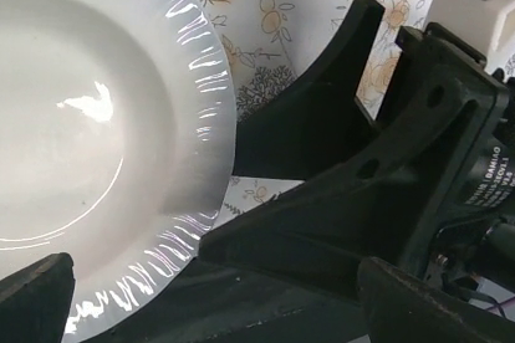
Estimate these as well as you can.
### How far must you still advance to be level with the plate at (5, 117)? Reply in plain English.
Looking down the gripper's axis, the fingertips are behind the plate at (5, 117) by 3.2 in.

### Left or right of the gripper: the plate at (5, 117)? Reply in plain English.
To reach the plate at (5, 117), the hand has to go left.

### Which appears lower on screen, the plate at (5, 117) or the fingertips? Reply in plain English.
In the picture, the fingertips appear lower than the plate at (5, 117).

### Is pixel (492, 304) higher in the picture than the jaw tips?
No.

